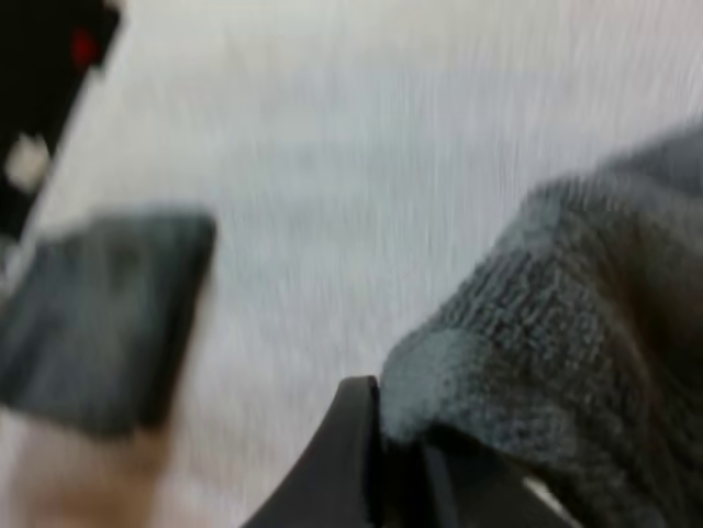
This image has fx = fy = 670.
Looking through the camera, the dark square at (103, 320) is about 418 mm away.
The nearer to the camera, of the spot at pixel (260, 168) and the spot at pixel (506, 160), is the spot at pixel (506, 160).
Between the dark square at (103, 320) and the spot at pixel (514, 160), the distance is 265 mm.
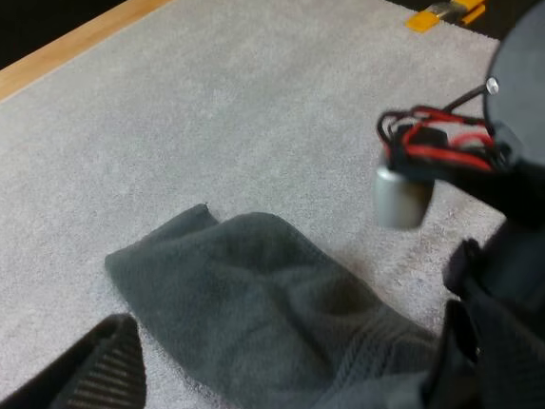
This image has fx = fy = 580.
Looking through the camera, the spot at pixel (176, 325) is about 417 mm away.
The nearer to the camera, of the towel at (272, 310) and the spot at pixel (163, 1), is the towel at (272, 310).
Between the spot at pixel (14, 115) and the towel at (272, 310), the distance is 351 mm.
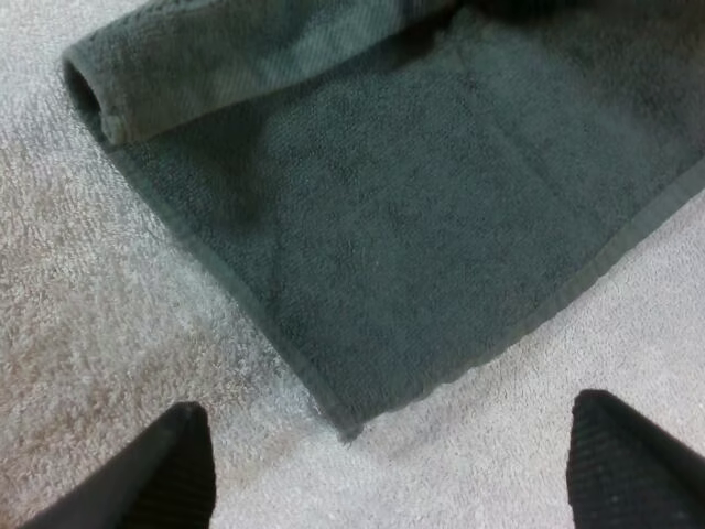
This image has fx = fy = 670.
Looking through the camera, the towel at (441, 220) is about 305 mm away.
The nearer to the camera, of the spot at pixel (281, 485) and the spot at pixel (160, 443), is the spot at pixel (160, 443).
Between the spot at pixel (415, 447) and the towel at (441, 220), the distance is 103 mm.
